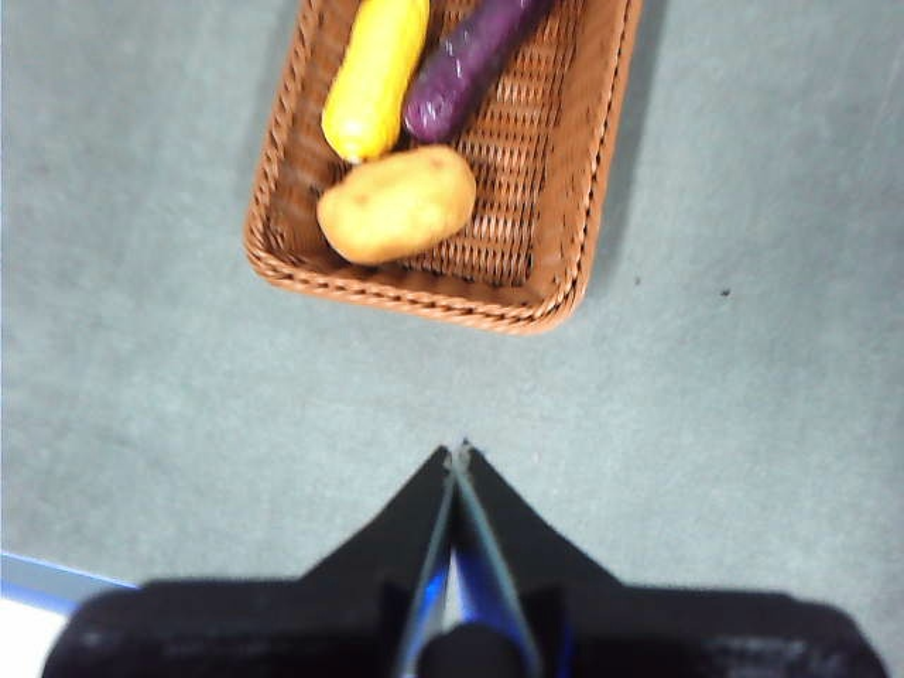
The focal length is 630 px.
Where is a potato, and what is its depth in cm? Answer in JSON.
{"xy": [396, 206], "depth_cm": 34.9}
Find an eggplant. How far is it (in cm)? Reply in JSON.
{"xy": [465, 64], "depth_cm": 37.3}
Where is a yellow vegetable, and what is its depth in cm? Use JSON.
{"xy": [375, 74], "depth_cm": 37.6}
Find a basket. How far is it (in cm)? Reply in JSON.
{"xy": [516, 191], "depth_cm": 40.6}
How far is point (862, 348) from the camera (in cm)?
38.8
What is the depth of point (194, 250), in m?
0.426
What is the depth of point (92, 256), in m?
0.429
